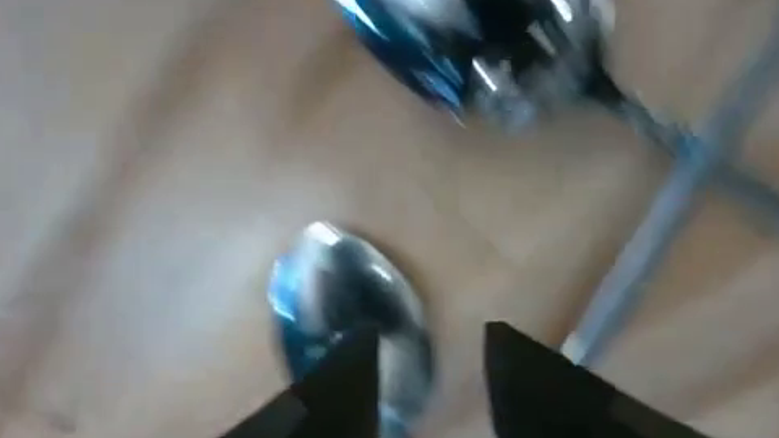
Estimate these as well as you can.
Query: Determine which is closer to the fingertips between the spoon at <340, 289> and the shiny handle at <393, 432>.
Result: The spoon
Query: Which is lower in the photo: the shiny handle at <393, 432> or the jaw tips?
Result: The shiny handle at <393, 432>
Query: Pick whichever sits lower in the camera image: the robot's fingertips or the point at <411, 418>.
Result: The point at <411, 418>
